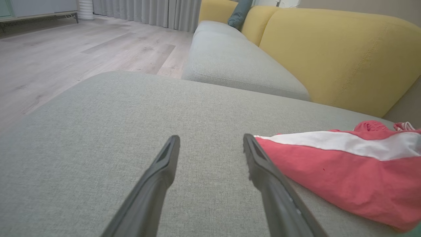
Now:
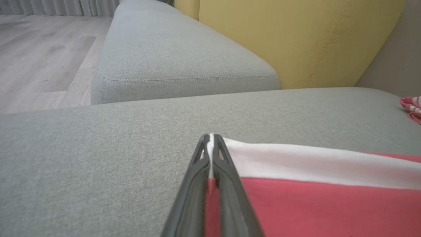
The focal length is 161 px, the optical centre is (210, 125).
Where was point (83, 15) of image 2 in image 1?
[167, 27]
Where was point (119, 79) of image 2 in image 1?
[202, 73]
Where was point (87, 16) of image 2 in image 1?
[170, 29]
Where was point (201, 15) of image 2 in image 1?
[261, 43]
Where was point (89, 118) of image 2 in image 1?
[197, 83]
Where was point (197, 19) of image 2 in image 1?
[258, 45]
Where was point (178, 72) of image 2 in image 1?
[236, 77]
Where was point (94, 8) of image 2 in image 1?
[177, 23]
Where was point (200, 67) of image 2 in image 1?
[251, 77]
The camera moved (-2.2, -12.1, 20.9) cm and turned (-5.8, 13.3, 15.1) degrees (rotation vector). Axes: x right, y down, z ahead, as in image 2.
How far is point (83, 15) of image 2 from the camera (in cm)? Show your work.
Match in image 1: (167, 27)
Lens distortion: too large to triangulate
Depth ≈ 252.2 cm
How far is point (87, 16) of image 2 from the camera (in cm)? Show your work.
Match in image 1: (170, 29)
Lens distortion: too large to triangulate
Depth ≈ 247.9 cm
